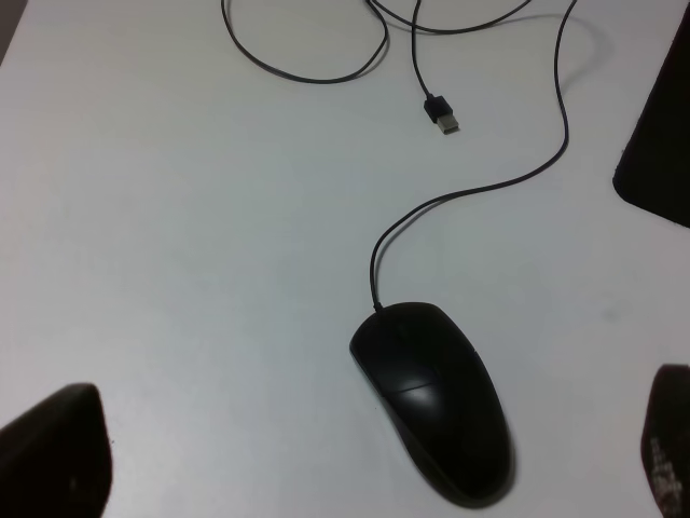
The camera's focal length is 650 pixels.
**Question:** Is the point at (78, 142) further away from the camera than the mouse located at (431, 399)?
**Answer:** Yes

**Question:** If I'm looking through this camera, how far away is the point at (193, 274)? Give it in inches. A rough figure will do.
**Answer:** Approx. 16in

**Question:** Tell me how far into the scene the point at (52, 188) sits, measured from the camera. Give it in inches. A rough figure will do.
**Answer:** Approx. 18in

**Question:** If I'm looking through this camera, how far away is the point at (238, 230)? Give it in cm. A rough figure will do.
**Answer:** Approx. 43cm

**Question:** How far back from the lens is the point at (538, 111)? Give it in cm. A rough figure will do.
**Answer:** Approx. 50cm

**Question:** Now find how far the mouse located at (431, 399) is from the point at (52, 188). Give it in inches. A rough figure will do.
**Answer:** Approx. 12in

